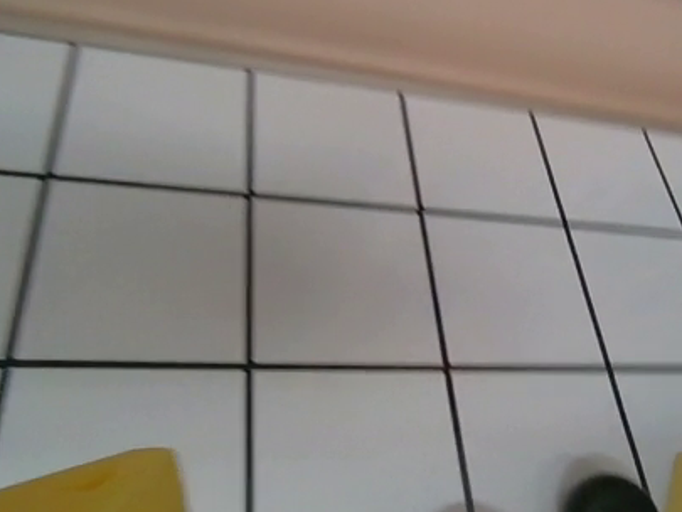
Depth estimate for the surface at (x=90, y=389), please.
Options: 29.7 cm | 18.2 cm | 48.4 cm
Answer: 29.7 cm
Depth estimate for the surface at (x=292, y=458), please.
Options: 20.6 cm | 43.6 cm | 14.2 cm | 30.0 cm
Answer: 30.0 cm
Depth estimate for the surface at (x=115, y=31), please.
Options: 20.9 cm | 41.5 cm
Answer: 41.5 cm
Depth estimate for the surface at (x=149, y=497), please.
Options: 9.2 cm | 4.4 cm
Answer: 9.2 cm
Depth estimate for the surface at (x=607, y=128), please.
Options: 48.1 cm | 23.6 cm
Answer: 48.1 cm
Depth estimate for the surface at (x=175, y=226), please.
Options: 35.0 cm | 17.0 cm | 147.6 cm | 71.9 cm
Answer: 35.0 cm
